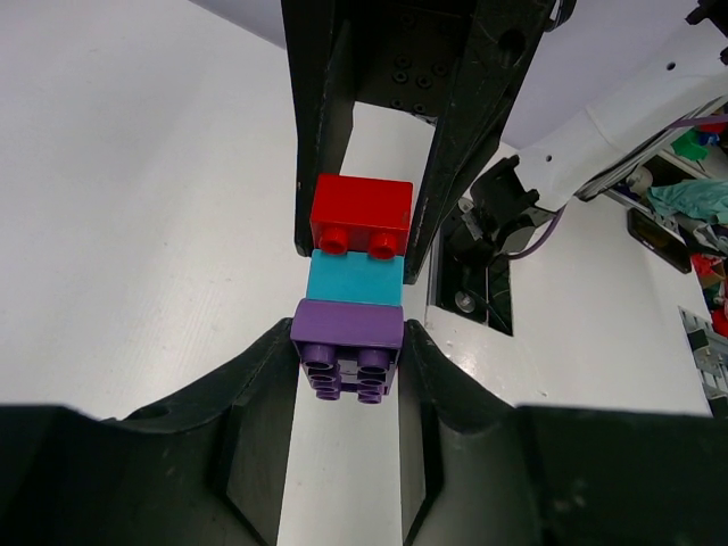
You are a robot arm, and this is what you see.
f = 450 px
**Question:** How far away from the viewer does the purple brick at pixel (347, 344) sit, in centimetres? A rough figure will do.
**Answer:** Around 12 centimetres.

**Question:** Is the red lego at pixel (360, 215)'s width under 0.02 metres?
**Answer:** no

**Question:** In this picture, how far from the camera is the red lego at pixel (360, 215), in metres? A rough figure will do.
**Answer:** Roughly 0.14 metres from the viewpoint.

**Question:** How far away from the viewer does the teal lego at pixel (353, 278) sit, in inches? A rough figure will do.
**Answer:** The camera is 6 inches from the teal lego at pixel (353, 278).

